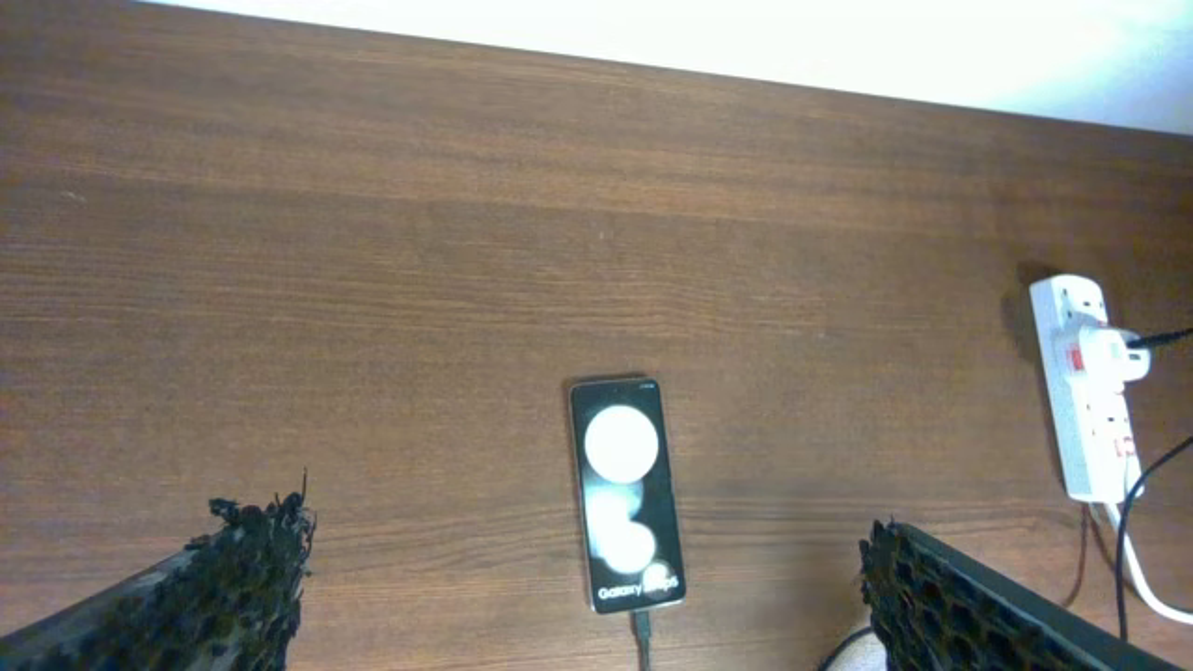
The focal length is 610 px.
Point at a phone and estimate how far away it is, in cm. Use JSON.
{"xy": [619, 431], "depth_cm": 46.0}
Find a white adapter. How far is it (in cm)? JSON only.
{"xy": [1091, 362], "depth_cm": 51.7}
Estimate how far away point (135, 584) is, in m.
0.07
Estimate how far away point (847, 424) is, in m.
0.51
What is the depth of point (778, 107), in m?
0.57
